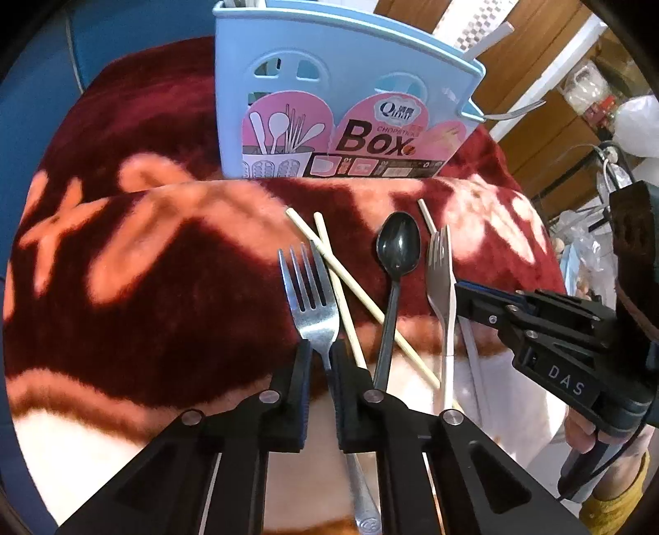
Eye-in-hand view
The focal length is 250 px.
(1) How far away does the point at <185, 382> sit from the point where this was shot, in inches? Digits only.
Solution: 4.1
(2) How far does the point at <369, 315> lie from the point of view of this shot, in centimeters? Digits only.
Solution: 13.6
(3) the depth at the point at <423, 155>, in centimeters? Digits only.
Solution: 16.6
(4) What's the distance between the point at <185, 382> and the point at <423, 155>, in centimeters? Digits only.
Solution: 21.2
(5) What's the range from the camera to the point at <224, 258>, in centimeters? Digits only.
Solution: 12.5
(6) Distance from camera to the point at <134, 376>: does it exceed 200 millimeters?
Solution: nope
